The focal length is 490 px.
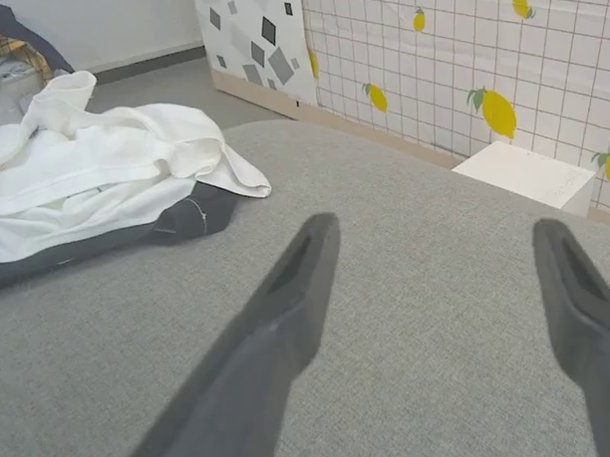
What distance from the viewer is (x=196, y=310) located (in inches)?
13.09

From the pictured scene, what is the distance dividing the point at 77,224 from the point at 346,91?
91.3cm

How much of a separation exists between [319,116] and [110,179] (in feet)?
3.207

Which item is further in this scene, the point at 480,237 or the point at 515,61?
the point at 515,61

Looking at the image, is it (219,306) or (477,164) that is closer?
(219,306)

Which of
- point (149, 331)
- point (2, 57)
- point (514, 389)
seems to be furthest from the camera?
point (2, 57)

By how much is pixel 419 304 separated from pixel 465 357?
0.049 meters

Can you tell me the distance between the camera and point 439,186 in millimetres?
413

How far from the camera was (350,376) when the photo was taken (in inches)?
10.45

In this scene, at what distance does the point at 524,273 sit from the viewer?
30.8cm

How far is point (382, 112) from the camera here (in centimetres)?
112.9

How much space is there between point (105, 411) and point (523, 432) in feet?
0.690

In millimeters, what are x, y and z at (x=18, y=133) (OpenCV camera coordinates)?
(-214, -73, 419)

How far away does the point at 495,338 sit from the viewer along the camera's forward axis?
0.267 meters

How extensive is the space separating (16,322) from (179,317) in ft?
0.355

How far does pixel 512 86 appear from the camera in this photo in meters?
0.821

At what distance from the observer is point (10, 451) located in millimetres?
278

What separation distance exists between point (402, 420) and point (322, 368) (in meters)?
0.053

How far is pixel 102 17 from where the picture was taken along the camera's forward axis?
1.828 metres

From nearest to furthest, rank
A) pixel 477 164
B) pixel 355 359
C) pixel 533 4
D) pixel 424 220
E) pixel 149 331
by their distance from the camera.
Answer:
pixel 355 359, pixel 149 331, pixel 424 220, pixel 533 4, pixel 477 164

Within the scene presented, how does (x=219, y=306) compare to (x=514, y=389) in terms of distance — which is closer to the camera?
(x=514, y=389)

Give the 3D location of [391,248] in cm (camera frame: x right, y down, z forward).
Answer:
(6.2, 1.5, 34.9)

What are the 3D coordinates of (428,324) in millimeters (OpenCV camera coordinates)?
(72, 57, 285)
